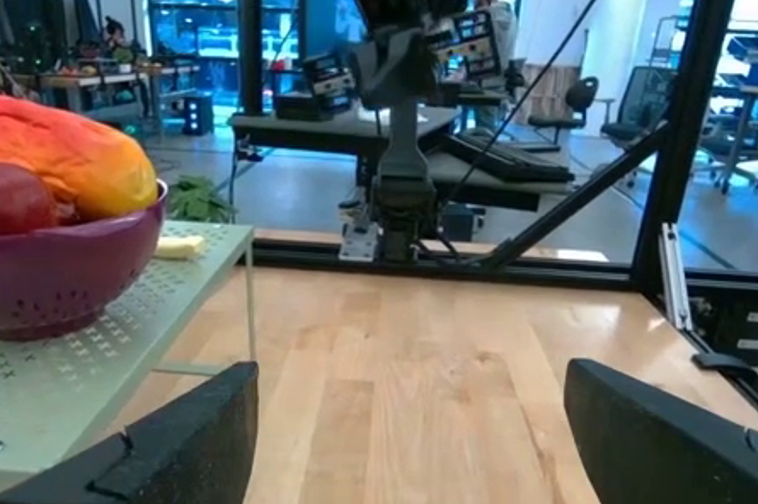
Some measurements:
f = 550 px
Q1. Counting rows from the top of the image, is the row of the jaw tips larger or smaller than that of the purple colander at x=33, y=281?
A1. The row number is larger for the jaw tips.

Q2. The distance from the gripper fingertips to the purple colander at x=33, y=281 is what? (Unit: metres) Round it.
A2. My estimate: 0.20 metres.

